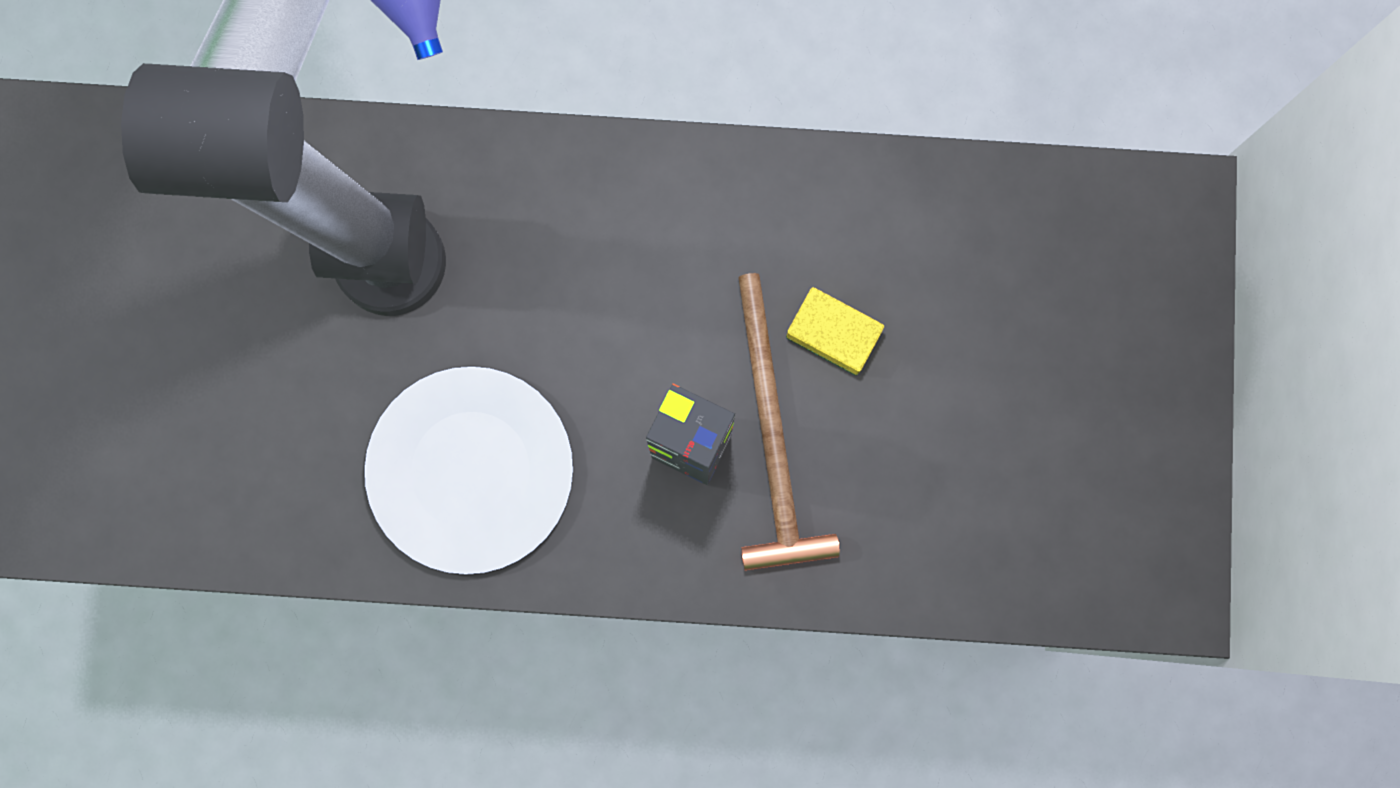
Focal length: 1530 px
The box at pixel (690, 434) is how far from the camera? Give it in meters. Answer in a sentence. That's 1.58 m.
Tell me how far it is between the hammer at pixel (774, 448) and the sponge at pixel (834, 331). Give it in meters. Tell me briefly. Close to 0.15 m.
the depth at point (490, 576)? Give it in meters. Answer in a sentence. It's 1.76 m away.
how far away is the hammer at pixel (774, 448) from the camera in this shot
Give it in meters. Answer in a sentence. The depth is 1.76 m.
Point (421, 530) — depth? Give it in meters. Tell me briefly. Roughly 1.76 m from the viewpoint.
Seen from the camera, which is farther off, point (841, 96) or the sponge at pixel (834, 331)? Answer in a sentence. That's point (841, 96).
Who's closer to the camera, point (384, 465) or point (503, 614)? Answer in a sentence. I'd say point (384, 465).
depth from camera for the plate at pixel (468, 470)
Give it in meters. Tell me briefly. 1.78 m or so.
